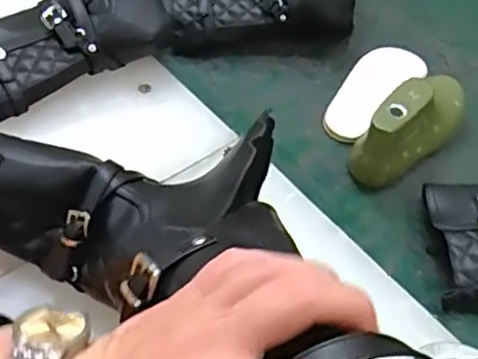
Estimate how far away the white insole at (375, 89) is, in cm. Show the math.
Opposite edges: (325, 131), (410, 51)
Actual size ≈ 11.6 cm
Apparent size = √((410 − 325)² + (131 − 51)²) = 117 px
Focal length ≈ 640 px
Depth = focal length × actual size / apparent size = 640 × 11.6 / 117 = 63.5 cm
